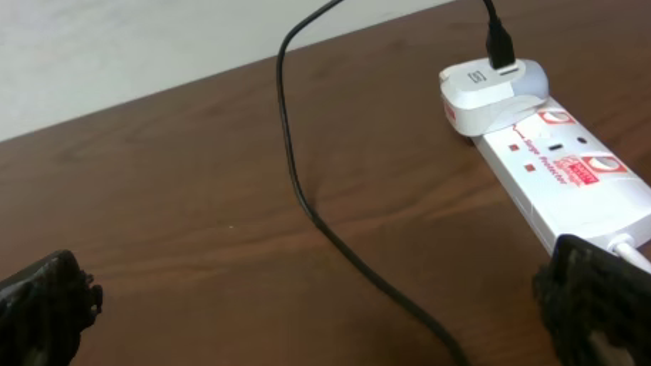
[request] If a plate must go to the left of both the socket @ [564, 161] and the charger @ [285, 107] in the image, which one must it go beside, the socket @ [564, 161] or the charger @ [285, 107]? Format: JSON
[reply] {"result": "the charger"}
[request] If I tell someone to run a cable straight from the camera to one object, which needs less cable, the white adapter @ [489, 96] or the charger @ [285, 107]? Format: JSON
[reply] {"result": "the white adapter"}
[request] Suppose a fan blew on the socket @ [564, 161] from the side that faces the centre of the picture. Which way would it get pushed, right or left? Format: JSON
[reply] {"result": "right"}
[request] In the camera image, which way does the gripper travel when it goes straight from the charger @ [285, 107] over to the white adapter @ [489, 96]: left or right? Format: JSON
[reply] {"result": "right"}
